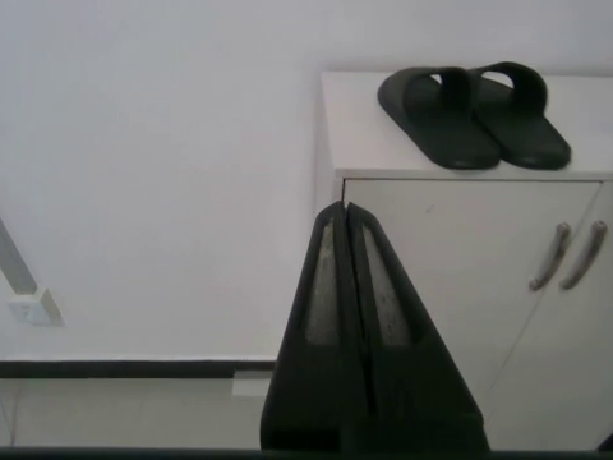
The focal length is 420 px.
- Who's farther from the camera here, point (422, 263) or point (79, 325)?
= point (79, 325)
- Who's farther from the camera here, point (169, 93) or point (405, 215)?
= point (169, 93)
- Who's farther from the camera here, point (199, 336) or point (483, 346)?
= point (199, 336)
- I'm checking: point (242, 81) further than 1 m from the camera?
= No
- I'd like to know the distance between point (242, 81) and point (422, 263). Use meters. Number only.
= 0.352
